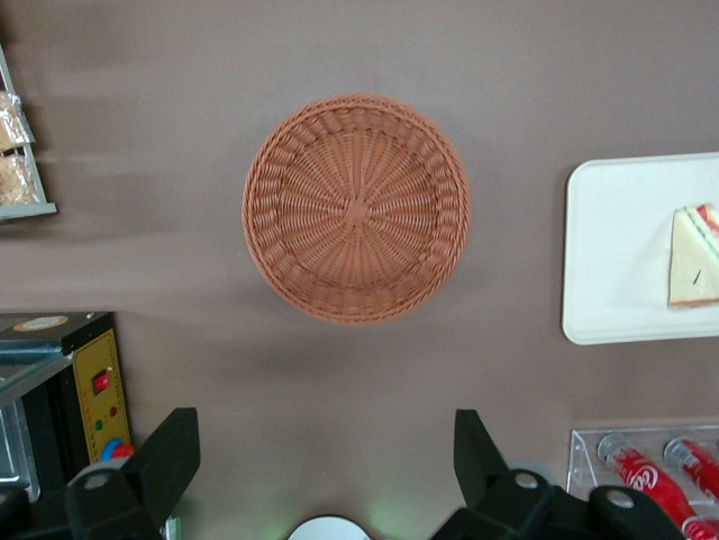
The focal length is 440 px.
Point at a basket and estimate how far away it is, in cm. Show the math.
Pixel: (357, 203)
Opposite edges: (262, 146), (452, 272)
Apparent span = sqrt((452 - 262)**2 + (272 - 146)**2) = 228 px
True span ~ 29.0 cm
Depth = focal length * true span / apparent span = 440 * 29.0 / 228 = 56.0 cm
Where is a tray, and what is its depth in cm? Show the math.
Pixel: (622, 201)
Opposite edges: (640, 158), (640, 340)
Apparent span = 340 - 158 = 182 px
True span ~ 26.7 cm
Depth = focal length * true span / apparent span = 440 * 26.7 / 182 = 64.5 cm
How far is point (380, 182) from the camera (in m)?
0.59
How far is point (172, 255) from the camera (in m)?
0.62
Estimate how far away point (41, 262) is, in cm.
62.0
